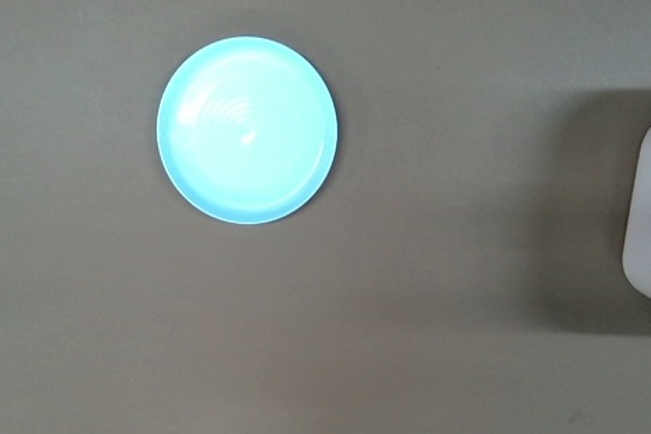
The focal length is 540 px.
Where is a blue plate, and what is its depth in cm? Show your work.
Position in the image: (247, 111)
Endpoints: (247, 37), (247, 223)
Span in pixels = 223 - 37 = 186 px
Physical span ≈ 18.5 cm
Distance from the camera = focal length × physical span / span in pixels = 540 × 18.5 / 186 = 53.7 cm
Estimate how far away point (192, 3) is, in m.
0.541
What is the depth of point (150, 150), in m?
0.577
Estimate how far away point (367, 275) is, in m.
0.596
